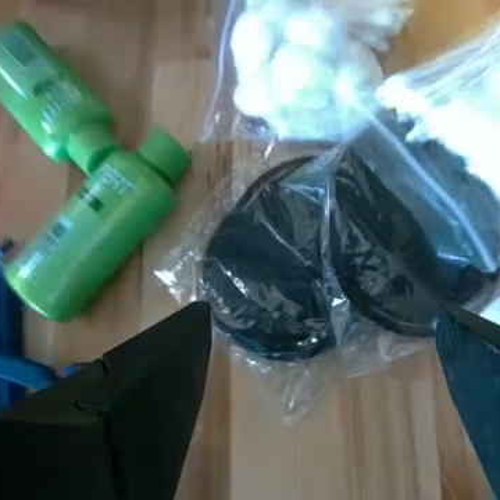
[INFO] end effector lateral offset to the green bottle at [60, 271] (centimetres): 11.0 to the left
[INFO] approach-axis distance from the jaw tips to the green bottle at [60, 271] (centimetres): 8.8
